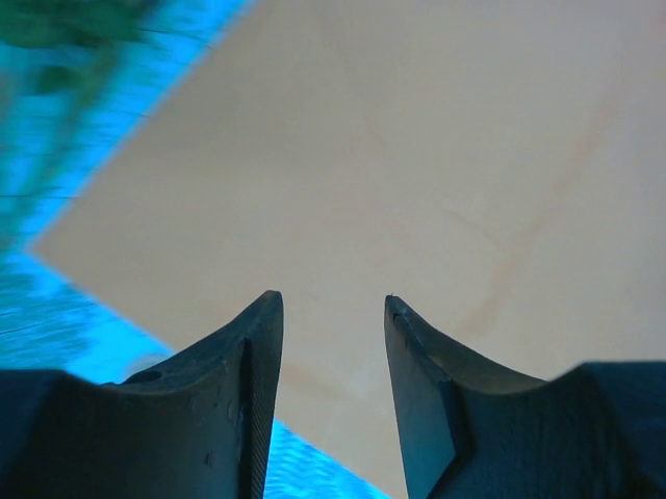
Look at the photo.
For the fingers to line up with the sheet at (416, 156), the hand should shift 0.065 meters right.
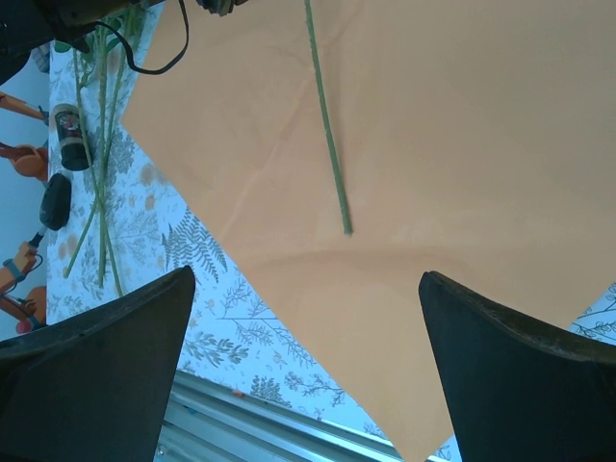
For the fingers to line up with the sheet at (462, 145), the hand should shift 0.113 meters right.
